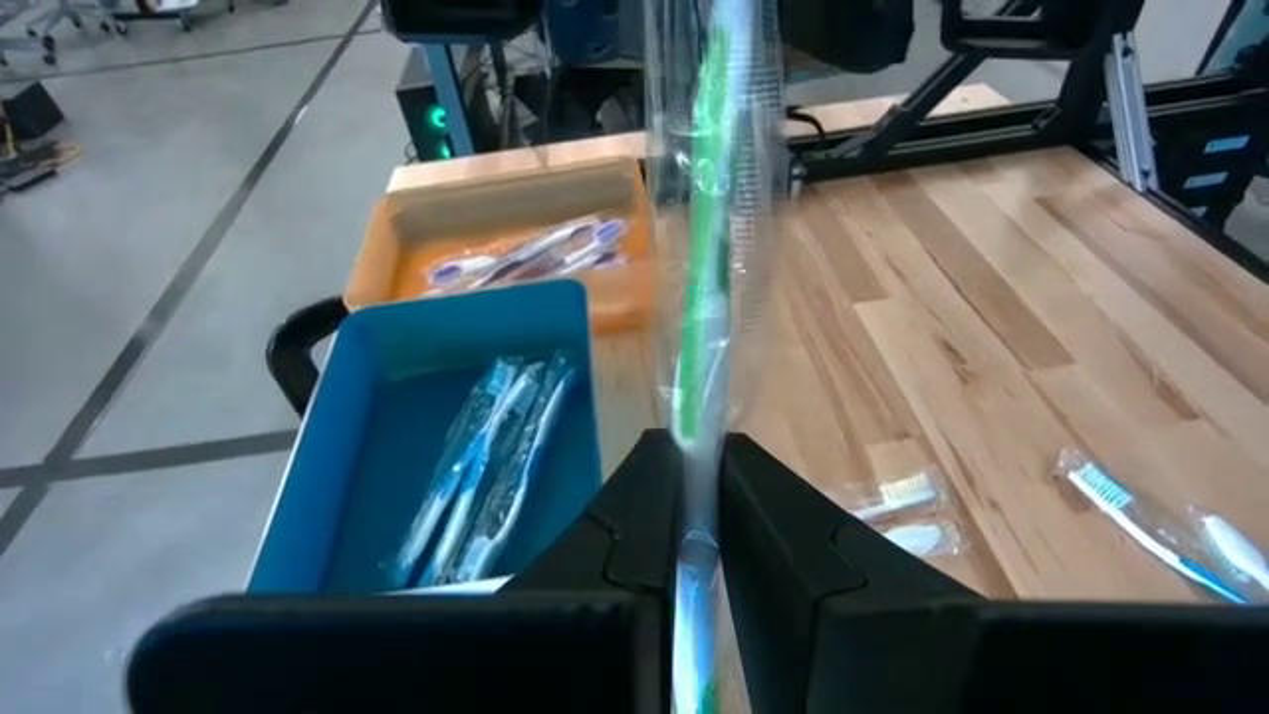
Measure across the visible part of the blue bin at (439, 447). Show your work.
True size ≈ 19.6 cm
Edge pixels: (291, 454), (595, 424)
Size in pixels = √((595 - 291)² + (454 - 424)²) = 305 px
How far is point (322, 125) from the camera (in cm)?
320.9
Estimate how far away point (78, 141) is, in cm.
335.4
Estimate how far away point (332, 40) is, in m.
4.277
